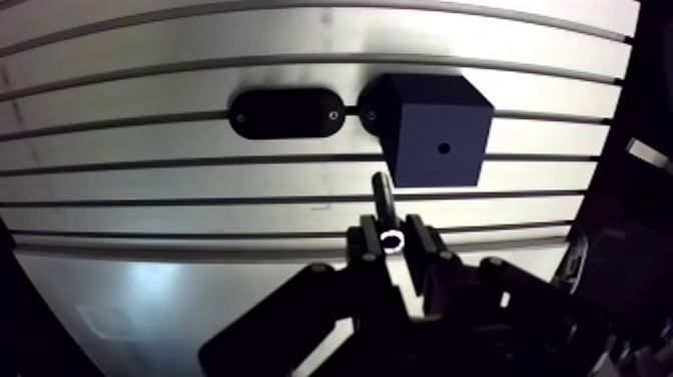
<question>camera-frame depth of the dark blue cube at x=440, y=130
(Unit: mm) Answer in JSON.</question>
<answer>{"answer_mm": 279}</answer>
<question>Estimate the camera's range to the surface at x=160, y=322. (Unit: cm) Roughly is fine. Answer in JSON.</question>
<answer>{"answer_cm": 51}</answer>
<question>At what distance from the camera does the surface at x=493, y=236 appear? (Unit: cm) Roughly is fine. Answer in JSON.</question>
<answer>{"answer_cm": 44}</answer>
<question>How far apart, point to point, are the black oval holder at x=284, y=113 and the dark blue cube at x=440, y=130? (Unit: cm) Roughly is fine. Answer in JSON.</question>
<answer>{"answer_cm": 13}</answer>
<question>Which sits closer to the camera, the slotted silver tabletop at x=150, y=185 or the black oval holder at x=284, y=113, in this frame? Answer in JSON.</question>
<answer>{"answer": "black oval holder"}</answer>
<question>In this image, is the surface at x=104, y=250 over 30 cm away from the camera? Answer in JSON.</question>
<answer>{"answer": true}</answer>
